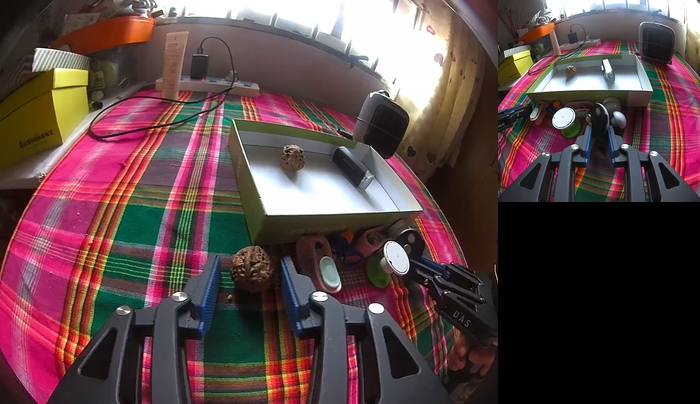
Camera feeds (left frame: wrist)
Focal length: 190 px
1. How wide is the walnut at 292,158 where the fingers would close on it? (in meters) Number only.
0.029
